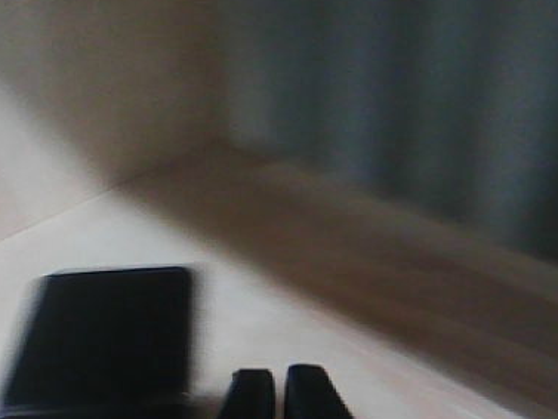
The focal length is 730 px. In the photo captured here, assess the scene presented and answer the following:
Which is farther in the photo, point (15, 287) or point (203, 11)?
point (203, 11)

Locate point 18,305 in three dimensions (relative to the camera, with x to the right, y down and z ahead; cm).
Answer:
(-12.4, 4.6, 34.6)

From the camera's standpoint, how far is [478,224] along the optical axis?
391mm

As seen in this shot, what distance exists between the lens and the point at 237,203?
0.422m

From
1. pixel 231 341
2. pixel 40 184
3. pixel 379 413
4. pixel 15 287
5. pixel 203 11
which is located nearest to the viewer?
pixel 379 413

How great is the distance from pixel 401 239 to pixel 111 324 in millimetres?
154

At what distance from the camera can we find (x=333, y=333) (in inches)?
12.35

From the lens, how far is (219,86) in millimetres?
496

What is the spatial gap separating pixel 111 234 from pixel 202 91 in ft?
0.440

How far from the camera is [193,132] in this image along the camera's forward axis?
491 mm

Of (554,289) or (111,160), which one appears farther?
(111,160)

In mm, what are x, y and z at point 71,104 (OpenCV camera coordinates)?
(-115, -58, 410)

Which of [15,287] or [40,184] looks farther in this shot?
[40,184]

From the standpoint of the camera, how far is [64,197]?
422mm

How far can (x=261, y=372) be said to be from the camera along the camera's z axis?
0.362 ft

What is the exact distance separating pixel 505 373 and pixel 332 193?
0.565 feet

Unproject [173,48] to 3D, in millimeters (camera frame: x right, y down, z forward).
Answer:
(-65, -100, 460)

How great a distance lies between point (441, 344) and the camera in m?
0.303

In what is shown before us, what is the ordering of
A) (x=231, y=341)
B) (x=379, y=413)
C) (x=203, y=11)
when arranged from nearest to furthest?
1. (x=379, y=413)
2. (x=231, y=341)
3. (x=203, y=11)

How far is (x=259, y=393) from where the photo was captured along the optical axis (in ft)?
0.335

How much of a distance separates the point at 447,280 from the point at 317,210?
3.72 inches

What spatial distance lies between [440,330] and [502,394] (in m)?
0.042

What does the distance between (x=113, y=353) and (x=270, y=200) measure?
151 millimetres
